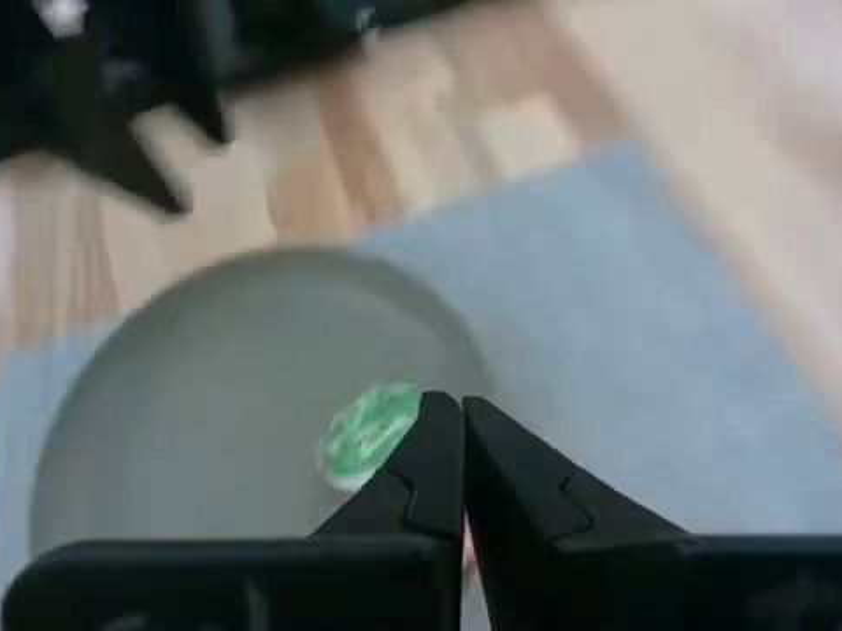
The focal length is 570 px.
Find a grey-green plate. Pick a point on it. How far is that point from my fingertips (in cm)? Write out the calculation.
Where the fingertips would meet: pixel (460, 416), depth ≈ 10.9 cm
Grey-green plate: pixel (214, 386), depth ≈ 26.0 cm
Forward = object depth − fingertip depth = 26.0 − 10.9 = 15.1 cm
Right of the fingertips ≈ -9.8 cm
Down from the fingertips ≈ 1.2 cm
Distance = √(forward² + right² + down²) = √(15.1² + (-9.8)² + 1.2²) = 18.0 cm
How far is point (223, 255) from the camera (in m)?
0.313
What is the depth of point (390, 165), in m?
0.327
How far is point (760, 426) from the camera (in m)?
0.229
